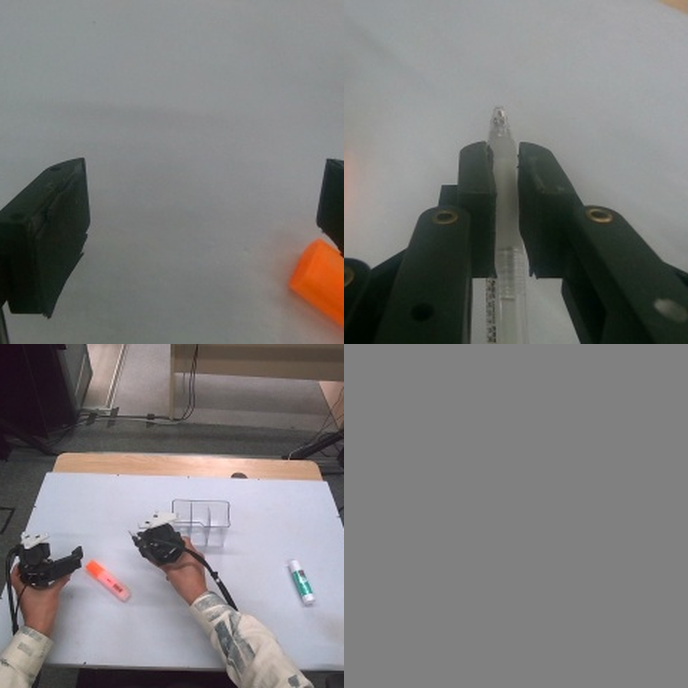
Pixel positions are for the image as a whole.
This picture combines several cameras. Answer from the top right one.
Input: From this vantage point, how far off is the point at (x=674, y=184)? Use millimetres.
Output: About 181mm.
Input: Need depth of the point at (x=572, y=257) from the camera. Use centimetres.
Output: About 7.5cm.
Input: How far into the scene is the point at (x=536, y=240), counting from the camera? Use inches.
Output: About 3.1in.
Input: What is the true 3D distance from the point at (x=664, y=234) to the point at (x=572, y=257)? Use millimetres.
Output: About 109mm.
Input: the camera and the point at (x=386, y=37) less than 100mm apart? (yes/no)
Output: No.
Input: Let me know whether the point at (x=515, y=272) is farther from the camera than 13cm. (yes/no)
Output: No.
